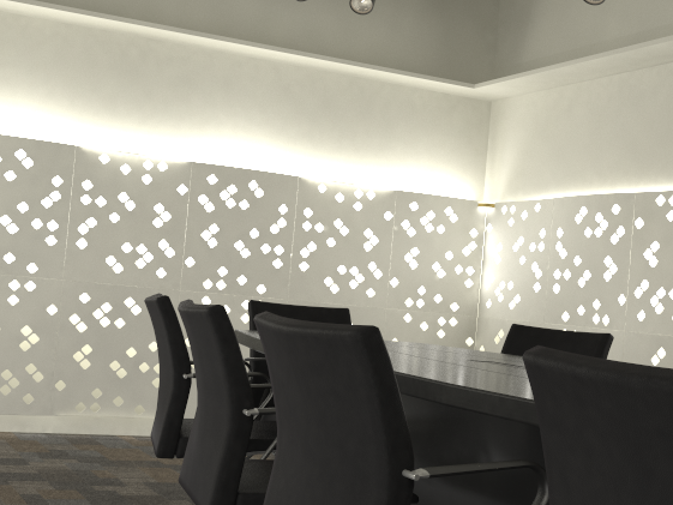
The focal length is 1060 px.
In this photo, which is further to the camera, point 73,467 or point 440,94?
point 440,94

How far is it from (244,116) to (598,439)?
455 centimetres

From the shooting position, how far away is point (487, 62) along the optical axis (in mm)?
6311

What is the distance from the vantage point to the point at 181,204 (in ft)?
17.4

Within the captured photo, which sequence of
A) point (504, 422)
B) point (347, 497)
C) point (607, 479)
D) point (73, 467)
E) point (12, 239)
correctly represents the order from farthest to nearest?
point (12, 239) → point (73, 467) → point (504, 422) → point (347, 497) → point (607, 479)

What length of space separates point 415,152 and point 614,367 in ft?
16.3

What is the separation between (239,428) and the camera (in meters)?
2.19

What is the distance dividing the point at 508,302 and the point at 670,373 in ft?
15.6

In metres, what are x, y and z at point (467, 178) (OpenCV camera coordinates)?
(0.76, -0.43, 6.25)

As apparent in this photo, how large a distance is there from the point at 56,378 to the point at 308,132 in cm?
189

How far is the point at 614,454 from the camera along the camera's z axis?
3.96 feet

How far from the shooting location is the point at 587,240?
5.34 m

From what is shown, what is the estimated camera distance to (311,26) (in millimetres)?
5792

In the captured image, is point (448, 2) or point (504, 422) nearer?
point (504, 422)

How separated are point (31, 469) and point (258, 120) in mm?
2298

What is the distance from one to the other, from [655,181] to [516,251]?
3.26ft

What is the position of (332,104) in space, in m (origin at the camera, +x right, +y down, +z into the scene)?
(-0.02, -0.81, 5.85)

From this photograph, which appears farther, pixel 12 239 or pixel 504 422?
pixel 12 239

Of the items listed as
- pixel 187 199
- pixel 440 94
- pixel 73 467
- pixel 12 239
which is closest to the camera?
pixel 73 467

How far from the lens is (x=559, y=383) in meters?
1.27

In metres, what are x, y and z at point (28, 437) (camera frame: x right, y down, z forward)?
(-1.46, 0.88, 4.96)

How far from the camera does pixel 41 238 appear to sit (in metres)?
5.00

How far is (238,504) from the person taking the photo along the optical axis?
7.18 feet
